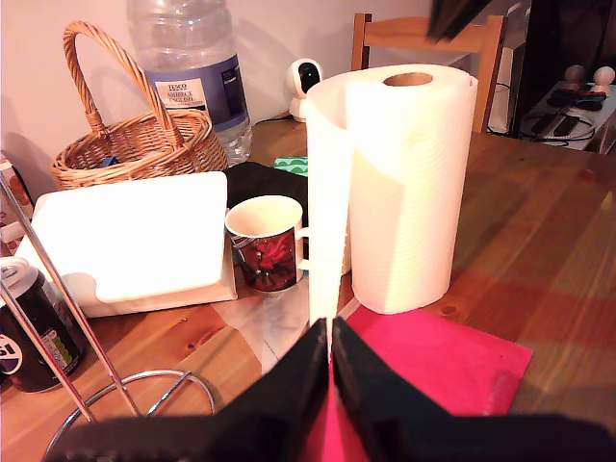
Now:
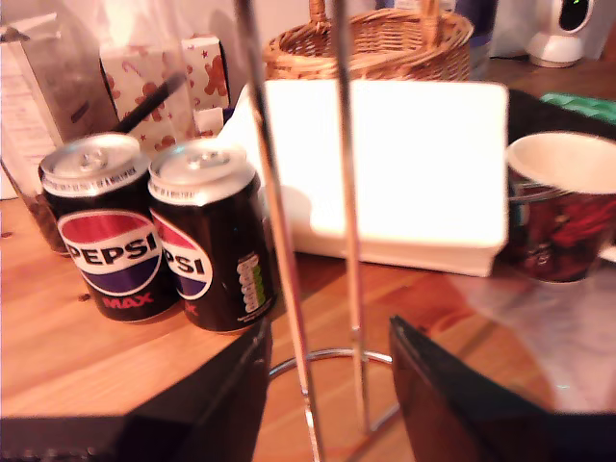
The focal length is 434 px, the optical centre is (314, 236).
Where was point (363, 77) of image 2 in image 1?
[129, 178]
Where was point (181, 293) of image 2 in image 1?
[3, 370]
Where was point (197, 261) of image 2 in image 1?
[7, 345]
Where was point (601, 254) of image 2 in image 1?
[297, 266]
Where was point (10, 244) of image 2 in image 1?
out of view
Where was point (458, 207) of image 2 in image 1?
[193, 262]
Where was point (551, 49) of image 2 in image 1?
[303, 109]
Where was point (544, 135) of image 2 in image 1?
[250, 200]
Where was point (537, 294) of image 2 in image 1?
[265, 301]
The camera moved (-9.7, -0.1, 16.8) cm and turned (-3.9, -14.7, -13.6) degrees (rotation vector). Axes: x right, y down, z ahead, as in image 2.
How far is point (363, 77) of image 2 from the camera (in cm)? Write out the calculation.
In image 1: (129, 178)
Lens distortion: small
Without the rotation = (129, 178) rotated by (3.9, 14.7, 13.6) degrees = (268, 125)
Shift in x = 268 - 363 = -95 px
Pixels from centre = 268 - 314 = -46 px
Depth = (focal length * move right - pixels from centre * move ahead) / shift = (434 * (-9.7) - (-46) * 16.8) / (-95) = (-4209.8 - (-772.8)) / (-95) = -3437 / (-95) = 36.2 cm
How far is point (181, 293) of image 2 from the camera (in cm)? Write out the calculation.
In image 1: (3, 370)
Lens distortion: small
Without the rotation = (3, 370) rotated by (3.9, 14.7, 13.6) degrees = (135, 269)
Shift in x = 135 - 181 = -46 px
Pixels from centre = 135 - 314 = -179 px
Depth = (focal length * move right - pixels from centre * move ahead) / shift = (434 * (-9.7) - (-179) * 16.8) / (-46) = (-4209.8 - (-3007.2)) / (-46) = -1202.6 / (-46) = 26.1 cm
